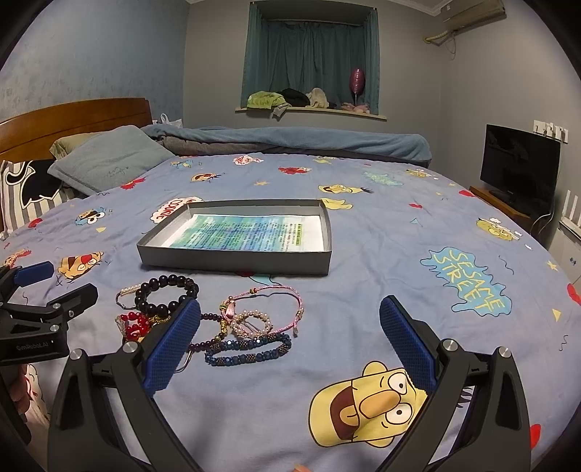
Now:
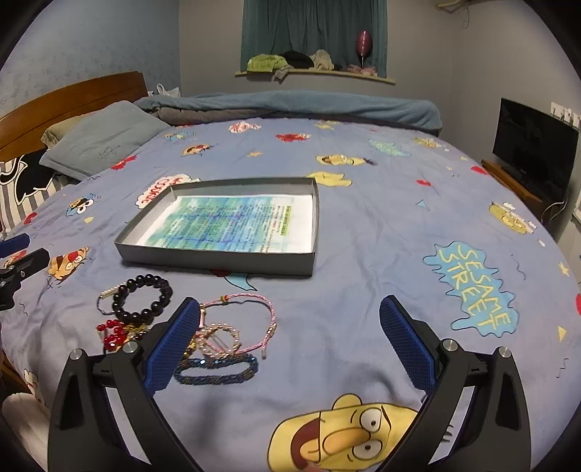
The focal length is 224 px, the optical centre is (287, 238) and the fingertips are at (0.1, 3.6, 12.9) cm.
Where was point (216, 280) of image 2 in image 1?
[242, 279]
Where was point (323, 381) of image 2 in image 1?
[351, 352]
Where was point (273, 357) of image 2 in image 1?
[304, 335]
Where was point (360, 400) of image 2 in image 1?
[385, 367]
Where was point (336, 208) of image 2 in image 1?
[341, 225]
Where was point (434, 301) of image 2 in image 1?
[436, 291]
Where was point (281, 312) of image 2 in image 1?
[307, 300]
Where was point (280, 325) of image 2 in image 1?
[307, 309]
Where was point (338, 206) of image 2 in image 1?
[343, 224]
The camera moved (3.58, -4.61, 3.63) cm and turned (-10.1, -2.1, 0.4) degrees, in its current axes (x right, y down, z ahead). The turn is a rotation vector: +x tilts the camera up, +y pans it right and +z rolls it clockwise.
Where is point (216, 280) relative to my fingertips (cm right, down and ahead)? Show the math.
Match in image 1: (242, 279)
Lens distortion: small
Without the rotation = (242, 279) rotated by (10.1, 2.1, -0.4) degrees = (251, 239)
Disparity in y = 239 - 280 = -41 px
Pixels from centre = 239 - 238 = 1 px
Depth = (focal length * move down - pixels from centre * move ahead) / disparity = (224 * (-4.61) - 1 * 3.63) / (-41) = (-1032.64 - 3.63) / (-41) = -1036.27 / (-41) = 25.3 cm
Right of the camera ≈ -8.4 cm
Down from the camera ≈ 5.0 cm
From the fingertips = (right, down, depth) - fingertips = (-8.4, 5.0, 25.3) - (0.1, 3.6, 12.9) = (-8.5, 1.4, 12.4) cm
Between the fingers? no
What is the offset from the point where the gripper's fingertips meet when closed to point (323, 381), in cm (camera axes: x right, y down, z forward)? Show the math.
Match in image 1: (351, 352)
Lens distortion: too large to triangulate
Depth ≈ 15.2 cm
Right of the camera ≈ 2.9 cm
Down from the camera ≈ 11.5 cm
From the fingertips = (right, down, depth) - fingertips = (2.9, 11.5, 15.2) - (0.1, 3.6, 12.9) = (2.8, 7.9, 2.3) cm
Between the fingers? no
